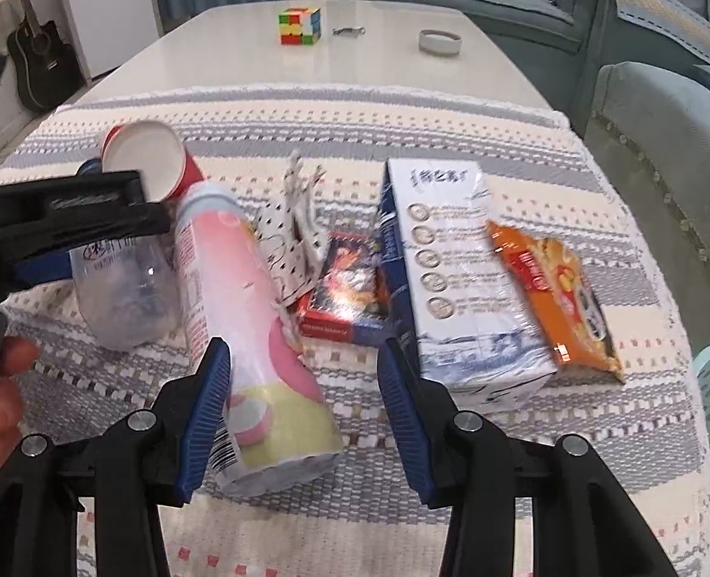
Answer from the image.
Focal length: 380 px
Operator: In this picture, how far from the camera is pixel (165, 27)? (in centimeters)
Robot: 155.9 cm.
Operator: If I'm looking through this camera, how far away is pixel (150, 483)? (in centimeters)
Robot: 6.1 cm.
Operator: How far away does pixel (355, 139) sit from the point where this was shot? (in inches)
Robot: 12.4 in.
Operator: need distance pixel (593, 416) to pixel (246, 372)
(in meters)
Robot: 0.178 m.
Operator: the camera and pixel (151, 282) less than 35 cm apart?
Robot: Yes.
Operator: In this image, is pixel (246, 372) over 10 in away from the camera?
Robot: No.
